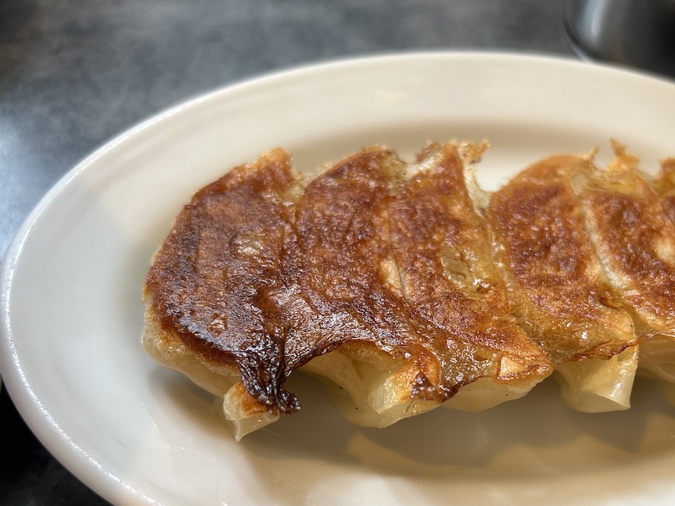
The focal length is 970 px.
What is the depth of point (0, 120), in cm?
31.4
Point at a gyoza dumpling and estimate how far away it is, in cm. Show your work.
Location: (562, 284)
Edge pixels: (522, 172), (608, 409)
Span in the image = sqrt((608 - 522)^2 + (409 - 172)^2) = 252 px
Real span: about 6.1 cm
Distance = focal length * real span / span in the image = 970 * 6.1 / 252 = 23.5 cm
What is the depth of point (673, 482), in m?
0.226
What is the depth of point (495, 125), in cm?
30.0
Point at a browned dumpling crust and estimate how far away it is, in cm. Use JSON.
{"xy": [482, 284], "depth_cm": 23.2}
